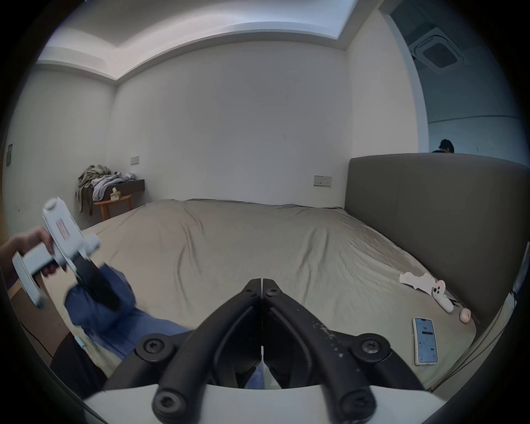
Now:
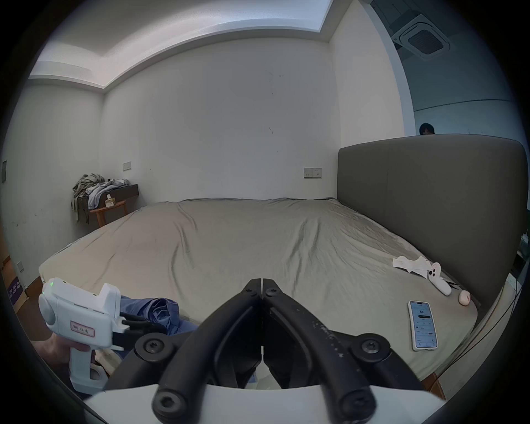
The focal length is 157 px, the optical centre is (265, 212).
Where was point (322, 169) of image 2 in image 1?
[332, 178]
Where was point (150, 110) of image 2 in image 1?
[162, 106]
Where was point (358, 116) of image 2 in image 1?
[371, 127]
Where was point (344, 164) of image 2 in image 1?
[354, 175]
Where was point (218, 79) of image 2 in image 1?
[233, 79]
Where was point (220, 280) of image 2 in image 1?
[229, 288]
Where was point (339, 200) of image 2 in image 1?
[347, 210]
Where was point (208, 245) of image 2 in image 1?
[216, 250]
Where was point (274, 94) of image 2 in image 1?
[288, 99]
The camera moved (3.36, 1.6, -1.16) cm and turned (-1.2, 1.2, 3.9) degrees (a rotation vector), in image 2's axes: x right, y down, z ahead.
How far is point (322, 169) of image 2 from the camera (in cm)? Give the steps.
Match in image 1: (332, 178)
Lens distortion: too large to triangulate
Depth ≈ 141.2 cm
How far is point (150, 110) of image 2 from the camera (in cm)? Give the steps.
Match in image 1: (162, 106)
Lens distortion: too large to triangulate
Depth ≈ 123.6 cm
